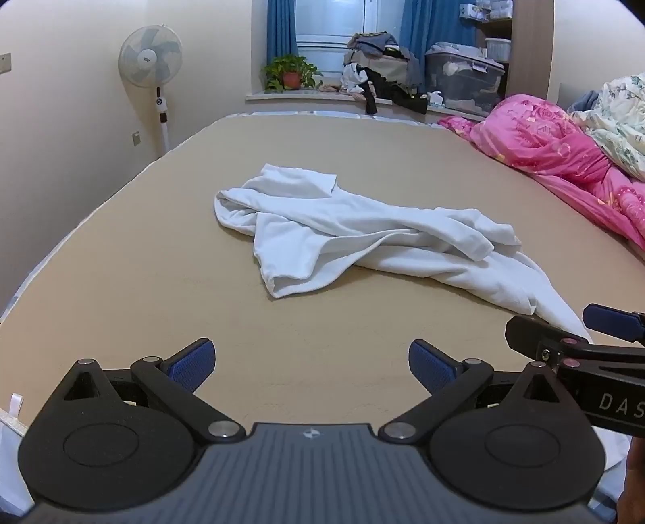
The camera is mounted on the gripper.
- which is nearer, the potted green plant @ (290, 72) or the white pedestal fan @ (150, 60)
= white pedestal fan
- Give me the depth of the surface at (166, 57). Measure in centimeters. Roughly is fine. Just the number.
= 138
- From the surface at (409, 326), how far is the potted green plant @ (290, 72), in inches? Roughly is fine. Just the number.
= 93
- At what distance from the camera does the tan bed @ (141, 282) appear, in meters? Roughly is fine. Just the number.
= 0.38
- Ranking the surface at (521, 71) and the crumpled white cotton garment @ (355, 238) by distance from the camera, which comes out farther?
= surface at (521, 71)
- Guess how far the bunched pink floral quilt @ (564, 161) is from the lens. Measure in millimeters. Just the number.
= 788
